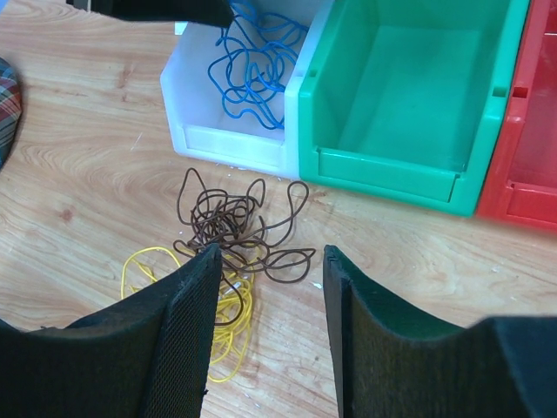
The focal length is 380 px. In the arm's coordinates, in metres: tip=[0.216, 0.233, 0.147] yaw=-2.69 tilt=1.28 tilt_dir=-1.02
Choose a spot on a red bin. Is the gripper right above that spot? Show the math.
Red bin: at (548, 143)
Where the gripper would land: (338, 304)
Error right in the picture ~ 0.155 m
Error up in the picture ~ 0.102 m
Picture right, in the arm's axes = (cos(yaw), sin(yaw)) = (cos(-2.69), sin(-2.69)) = (-0.900, -0.436)
Picture up, in the arm's axes = (-sin(yaw), cos(yaw)) = (0.436, -0.900)
Move = error right * picture right + error up * picture up = 0.155 * (-0.900, -0.436) + 0.102 * (0.436, -0.900) = (-0.095, -0.159) m
New position = tip + move = (0.216, 0.233) + (-0.095, -0.159) = (0.121, 0.074) m
Distance to move = sqrt((-0.095)**2 + (-0.159)**2) = 0.185 m
Lined up (within 0.02 m)? 0.185 >= 0.02, so no
